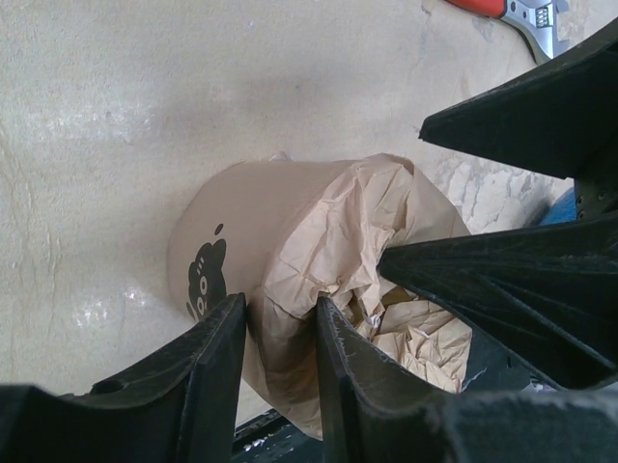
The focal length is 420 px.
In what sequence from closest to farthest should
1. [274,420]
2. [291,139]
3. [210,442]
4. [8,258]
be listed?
[210,442] → [8,258] → [291,139] → [274,420]

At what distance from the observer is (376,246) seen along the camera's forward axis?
147 millimetres

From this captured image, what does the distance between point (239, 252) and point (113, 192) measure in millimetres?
88

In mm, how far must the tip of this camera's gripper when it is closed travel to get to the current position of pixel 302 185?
44

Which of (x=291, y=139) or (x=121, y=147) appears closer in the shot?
(x=121, y=147)

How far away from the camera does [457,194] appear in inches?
14.53

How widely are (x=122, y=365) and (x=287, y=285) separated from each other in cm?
13.4

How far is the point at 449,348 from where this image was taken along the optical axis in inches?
6.37

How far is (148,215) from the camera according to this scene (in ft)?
0.701

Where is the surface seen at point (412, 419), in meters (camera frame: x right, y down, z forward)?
(0.009, 0.016, 0.036)

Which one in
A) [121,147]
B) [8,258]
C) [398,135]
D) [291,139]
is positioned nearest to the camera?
[8,258]

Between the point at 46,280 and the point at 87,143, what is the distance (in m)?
0.067

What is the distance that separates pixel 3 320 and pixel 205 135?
0.130 metres

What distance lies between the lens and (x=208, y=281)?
17.3 centimetres

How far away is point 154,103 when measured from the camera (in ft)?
0.683

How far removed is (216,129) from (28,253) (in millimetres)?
110

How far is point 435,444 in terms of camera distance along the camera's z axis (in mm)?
31

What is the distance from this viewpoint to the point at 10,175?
0.176 meters

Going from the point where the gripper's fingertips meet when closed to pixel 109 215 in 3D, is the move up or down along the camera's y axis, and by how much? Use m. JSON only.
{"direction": "up", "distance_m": 0.033}

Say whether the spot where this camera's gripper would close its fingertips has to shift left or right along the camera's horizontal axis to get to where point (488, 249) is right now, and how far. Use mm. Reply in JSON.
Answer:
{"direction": "right", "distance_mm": 67}

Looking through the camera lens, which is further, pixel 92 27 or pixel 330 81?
pixel 330 81

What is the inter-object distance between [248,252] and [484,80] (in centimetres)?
31.6

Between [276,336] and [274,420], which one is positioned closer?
[276,336]

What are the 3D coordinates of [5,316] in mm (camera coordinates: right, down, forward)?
(-136, 38, 181)

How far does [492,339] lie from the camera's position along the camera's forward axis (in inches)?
5.81

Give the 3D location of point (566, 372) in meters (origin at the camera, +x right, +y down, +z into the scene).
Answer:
(0.085, 0.047, 0.138)

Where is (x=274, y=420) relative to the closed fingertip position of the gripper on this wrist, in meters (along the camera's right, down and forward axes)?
(-0.013, 0.103, 0.133)
